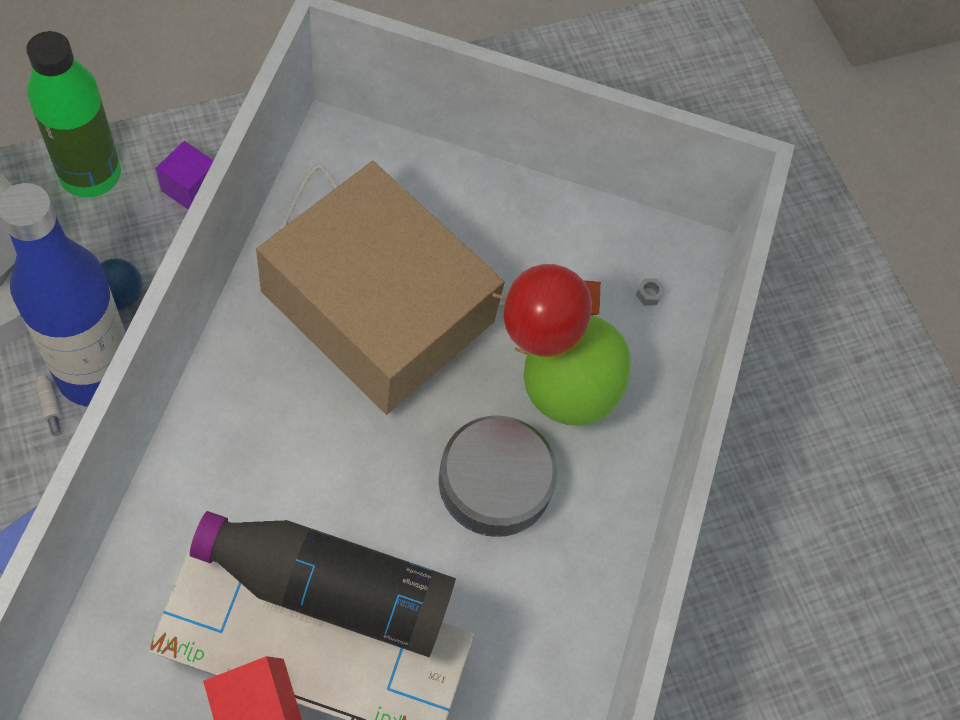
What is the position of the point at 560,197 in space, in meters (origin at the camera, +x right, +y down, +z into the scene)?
(0.068, -0.137, 1.047)

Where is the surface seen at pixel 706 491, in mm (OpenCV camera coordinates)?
(149, 86, 817)

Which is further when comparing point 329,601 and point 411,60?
point 411,60

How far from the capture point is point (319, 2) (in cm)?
96.5

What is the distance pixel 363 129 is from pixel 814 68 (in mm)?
1402

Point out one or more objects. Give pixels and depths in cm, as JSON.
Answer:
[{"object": "nut", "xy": [652, 285], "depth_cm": 101.2}]

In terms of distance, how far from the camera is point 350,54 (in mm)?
999

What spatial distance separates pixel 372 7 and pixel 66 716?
63.69 inches

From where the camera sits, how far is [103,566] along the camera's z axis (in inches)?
34.51

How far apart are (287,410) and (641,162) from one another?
0.345 m

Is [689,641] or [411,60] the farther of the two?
[411,60]

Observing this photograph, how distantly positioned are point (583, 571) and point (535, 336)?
7.22 inches

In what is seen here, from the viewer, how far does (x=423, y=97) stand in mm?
1018

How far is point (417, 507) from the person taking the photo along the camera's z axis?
0.917 m

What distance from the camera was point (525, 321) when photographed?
0.848 metres

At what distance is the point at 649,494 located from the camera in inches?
36.93

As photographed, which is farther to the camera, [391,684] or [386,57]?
[386,57]

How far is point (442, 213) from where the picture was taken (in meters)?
1.030
